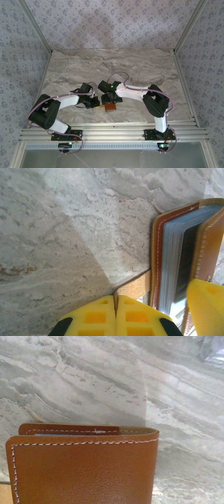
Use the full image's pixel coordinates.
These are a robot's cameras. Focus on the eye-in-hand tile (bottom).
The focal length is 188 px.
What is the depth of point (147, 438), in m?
0.085
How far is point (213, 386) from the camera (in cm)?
9.7
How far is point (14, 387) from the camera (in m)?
0.105
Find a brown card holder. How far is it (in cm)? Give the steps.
Pixel: (85, 492)
Endpoints: (11, 491), (152, 491)
Apparent size = 152 - 11 = 141 px
True size ≈ 7.0 cm
Depth = focal length × true size / apparent size = 188 × 7.0 / 141 = 9.3 cm
